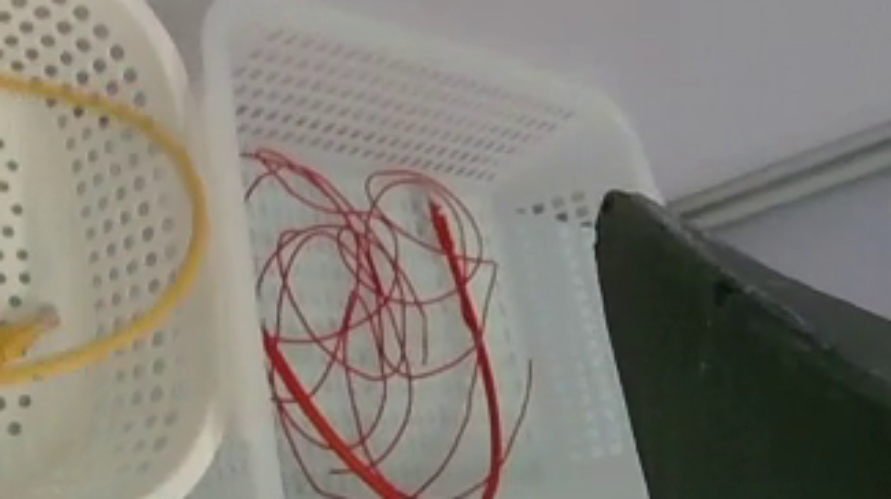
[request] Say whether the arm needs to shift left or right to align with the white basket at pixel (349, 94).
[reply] For the white basket at pixel (349, 94), it's right.
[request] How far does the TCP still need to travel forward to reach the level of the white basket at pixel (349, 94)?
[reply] About 28.9 centimeters.
